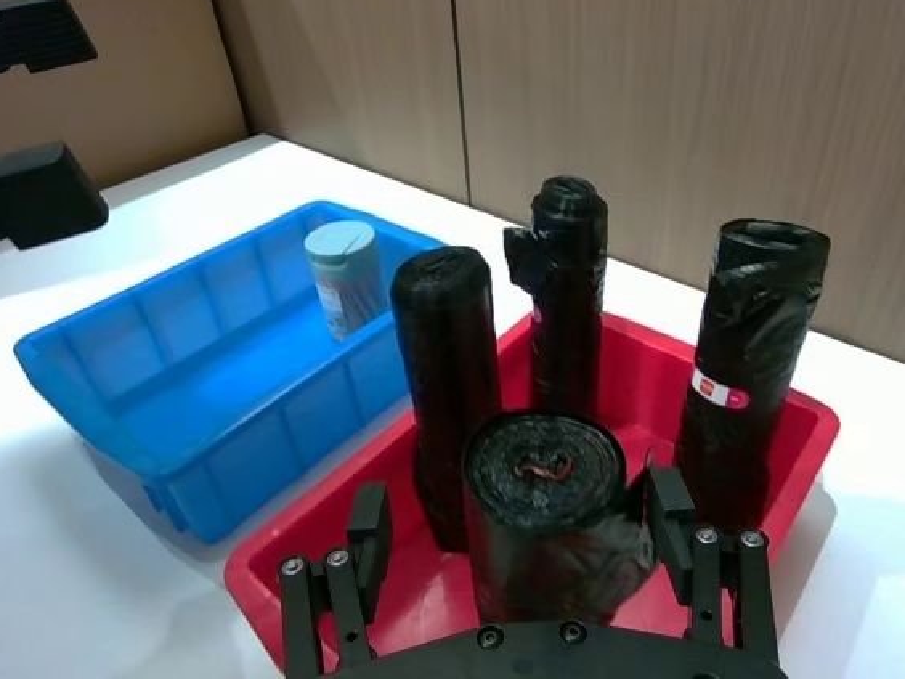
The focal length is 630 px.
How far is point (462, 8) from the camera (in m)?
0.541
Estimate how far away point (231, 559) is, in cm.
25.5
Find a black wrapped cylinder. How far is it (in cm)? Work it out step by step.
Pixel: (547, 525)
Opposite edges: (467, 517), (641, 517)
Size in pixels = 641 − 467 = 174 px
True size ≈ 4.8 cm
Depth = focal length × true size / size in pixels = 630 × 4.8 / 174 = 17.4 cm
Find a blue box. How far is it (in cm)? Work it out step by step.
Pixel: (140, 374)
Opposite edges: (103, 452), (400, 224)
Size in pixels = √((400 − 103)² + (452 − 224)²) = 374 px
True size ≈ 24.4 cm
Depth = focal length × true size / size in pixels = 630 × 24.4 / 374 = 41.1 cm
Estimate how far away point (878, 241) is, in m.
0.415
